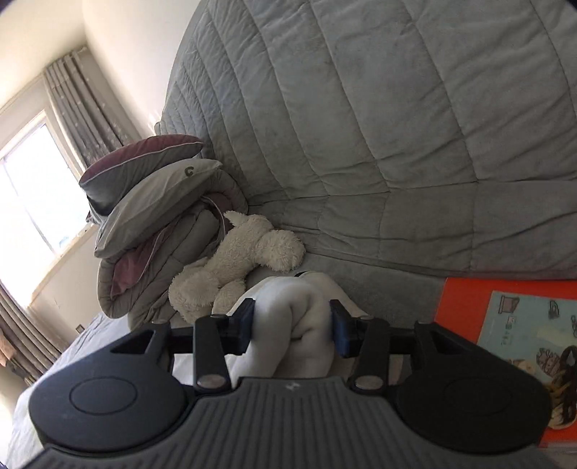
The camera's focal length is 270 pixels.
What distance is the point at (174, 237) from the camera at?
Estimated at 69.1 centimetres.
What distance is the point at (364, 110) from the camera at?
Estimated at 32.1 centimetres.
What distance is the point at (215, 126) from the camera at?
Estimated at 72.3 centimetres.
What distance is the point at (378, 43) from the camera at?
Estimated at 24.8 centimetres.
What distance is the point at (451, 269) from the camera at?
Estimated at 28.0 centimetres.
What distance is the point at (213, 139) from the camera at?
Estimated at 77.1 centimetres.
